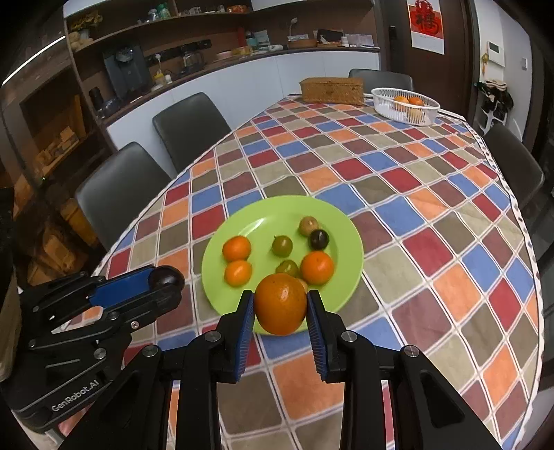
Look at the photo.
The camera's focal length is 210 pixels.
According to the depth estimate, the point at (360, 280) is 0.254 meters from the camera.
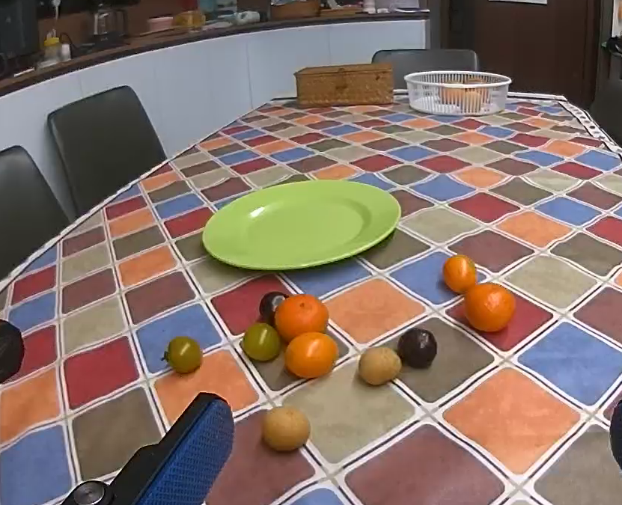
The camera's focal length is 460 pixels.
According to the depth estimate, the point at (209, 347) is 0.363 meters from the camera.
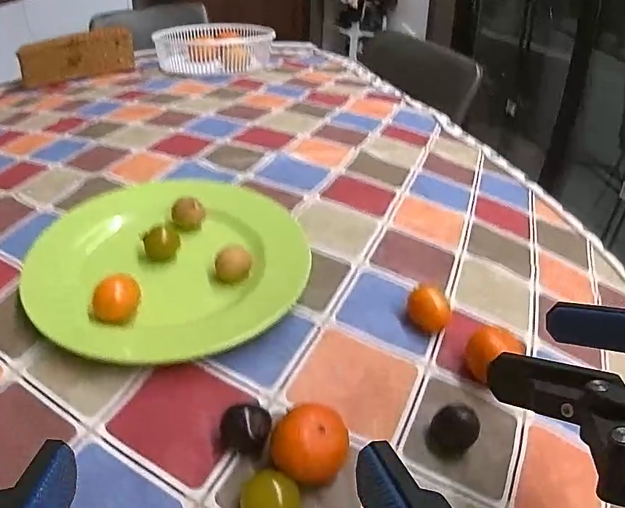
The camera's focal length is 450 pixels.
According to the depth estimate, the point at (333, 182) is 0.477 meters from the camera.
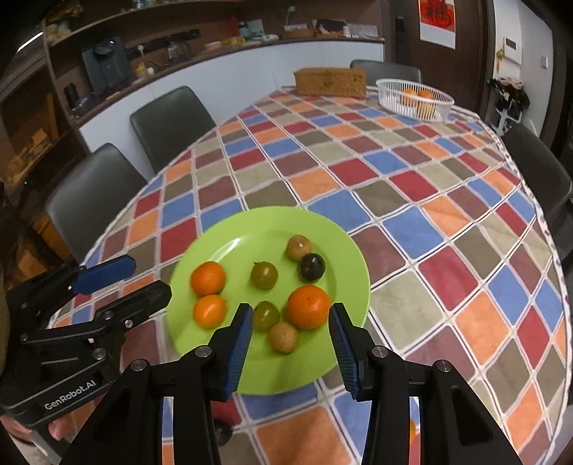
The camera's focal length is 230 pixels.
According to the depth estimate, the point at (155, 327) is 0.223 meters from the camera.
